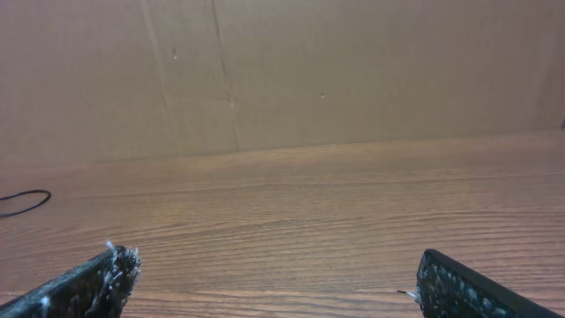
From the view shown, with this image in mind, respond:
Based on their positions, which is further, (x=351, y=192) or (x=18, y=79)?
(x=18, y=79)

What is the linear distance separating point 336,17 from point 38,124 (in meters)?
0.725

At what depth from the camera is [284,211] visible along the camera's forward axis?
0.430 meters

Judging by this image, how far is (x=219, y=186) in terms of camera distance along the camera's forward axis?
0.520m

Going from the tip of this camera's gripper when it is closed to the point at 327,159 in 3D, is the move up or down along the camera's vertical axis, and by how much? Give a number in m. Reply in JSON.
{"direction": "up", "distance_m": 0.031}

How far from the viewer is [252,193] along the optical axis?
1.602 ft

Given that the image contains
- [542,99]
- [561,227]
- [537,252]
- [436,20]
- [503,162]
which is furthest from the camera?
[542,99]

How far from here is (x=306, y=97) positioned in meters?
0.594

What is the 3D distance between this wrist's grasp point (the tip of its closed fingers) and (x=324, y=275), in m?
0.246

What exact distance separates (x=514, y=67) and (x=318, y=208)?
469mm

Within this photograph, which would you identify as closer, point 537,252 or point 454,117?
point 537,252

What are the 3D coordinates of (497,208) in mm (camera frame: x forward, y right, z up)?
(380, 292, -67)

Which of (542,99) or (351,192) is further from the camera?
(542,99)

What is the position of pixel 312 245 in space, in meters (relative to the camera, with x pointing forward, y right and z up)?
(0.359, 0.042, -0.110)

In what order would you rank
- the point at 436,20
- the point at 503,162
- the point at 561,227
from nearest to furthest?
the point at 561,227 < the point at 503,162 < the point at 436,20

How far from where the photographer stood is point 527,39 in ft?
1.682

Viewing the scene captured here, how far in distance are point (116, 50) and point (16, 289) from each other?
45.2 cm

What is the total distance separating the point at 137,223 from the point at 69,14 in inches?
17.84

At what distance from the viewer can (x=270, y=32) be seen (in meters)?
0.548

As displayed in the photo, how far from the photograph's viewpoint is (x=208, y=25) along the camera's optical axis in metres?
0.552

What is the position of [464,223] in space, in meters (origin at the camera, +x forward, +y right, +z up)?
(0.361, 0.235, -0.083)

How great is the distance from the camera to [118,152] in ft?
2.269

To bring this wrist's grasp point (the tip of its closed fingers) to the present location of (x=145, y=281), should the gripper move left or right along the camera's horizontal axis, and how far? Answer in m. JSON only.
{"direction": "left", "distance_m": 0.160}

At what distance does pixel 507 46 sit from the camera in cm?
52.0

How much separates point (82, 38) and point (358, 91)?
578 millimetres

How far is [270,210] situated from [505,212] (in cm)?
31.6

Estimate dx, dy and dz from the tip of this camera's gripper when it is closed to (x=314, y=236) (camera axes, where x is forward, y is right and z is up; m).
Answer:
(0.279, 0.046, -0.068)
